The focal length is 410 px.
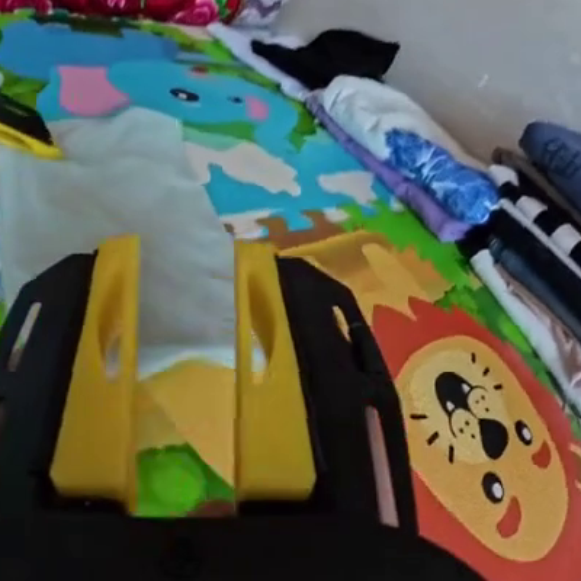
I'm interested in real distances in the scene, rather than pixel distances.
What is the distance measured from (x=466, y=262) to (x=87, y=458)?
829 millimetres

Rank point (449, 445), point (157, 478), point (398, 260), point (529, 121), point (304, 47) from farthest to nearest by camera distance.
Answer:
point (304, 47) > point (529, 121) > point (398, 260) > point (449, 445) > point (157, 478)

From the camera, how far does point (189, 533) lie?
50mm

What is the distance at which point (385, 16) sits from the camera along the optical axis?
44.42 inches

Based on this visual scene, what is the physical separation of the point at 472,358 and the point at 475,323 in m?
0.089

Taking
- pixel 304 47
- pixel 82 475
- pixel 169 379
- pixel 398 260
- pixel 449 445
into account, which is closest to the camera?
pixel 82 475

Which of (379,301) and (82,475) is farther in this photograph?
(379,301)

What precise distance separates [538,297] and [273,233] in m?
0.508

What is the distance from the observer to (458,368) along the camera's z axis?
557 millimetres

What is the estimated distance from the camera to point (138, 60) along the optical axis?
78.8 centimetres

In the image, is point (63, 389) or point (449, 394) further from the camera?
point (449, 394)

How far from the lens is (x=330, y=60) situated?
1075 mm

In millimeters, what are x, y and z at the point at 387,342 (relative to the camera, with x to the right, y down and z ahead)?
(124, 65, 524)

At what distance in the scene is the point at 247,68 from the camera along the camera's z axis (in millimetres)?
1012

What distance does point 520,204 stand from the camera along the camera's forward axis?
26.94 inches

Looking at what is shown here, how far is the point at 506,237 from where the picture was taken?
0.729 meters

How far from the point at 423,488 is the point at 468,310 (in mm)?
356

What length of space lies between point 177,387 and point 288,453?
30.8 cm

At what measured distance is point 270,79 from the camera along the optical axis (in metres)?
1.013

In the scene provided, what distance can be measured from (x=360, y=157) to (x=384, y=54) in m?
0.525

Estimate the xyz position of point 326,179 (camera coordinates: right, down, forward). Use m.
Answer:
(0.072, -0.206, 0.758)

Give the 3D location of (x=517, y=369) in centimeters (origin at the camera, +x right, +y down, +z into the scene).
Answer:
(37.7, 13.2, 63.0)
